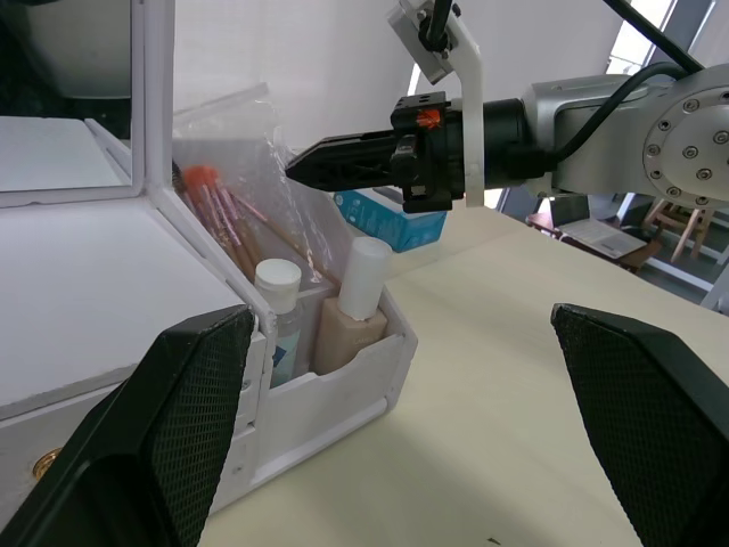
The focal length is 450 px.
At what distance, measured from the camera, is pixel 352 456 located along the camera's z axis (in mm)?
276

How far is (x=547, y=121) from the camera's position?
229 mm

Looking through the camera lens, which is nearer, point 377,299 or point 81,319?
point 81,319

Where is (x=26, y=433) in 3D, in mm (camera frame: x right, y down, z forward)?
(-99, 49, 132)

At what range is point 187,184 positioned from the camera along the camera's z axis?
0.30 metres

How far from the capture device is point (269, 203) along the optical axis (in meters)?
0.32

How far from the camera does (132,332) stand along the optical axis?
0.17 metres

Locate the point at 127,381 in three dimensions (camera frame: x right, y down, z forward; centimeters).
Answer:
(-3.5, 1.7, 6.7)

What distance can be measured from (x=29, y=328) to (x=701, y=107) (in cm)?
28.3

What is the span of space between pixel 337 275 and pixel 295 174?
0.235ft

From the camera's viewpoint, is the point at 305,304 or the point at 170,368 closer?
the point at 170,368

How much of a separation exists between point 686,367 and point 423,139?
19.5cm

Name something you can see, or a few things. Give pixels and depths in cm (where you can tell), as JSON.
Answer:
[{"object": "blue box", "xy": [392, 222], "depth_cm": 52.3}, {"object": "pale desk", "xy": [490, 399]}, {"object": "clear white-capped bottle", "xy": [280, 312]}, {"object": "white organizer", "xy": [103, 296], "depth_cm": 17.9}, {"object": "beige bottle", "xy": [350, 312], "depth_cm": 27.1}]

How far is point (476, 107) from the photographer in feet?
0.73

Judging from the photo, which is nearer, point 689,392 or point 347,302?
point 689,392

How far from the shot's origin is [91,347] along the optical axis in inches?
6.10

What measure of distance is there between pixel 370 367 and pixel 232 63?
0.62m

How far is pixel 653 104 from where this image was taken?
20.4cm
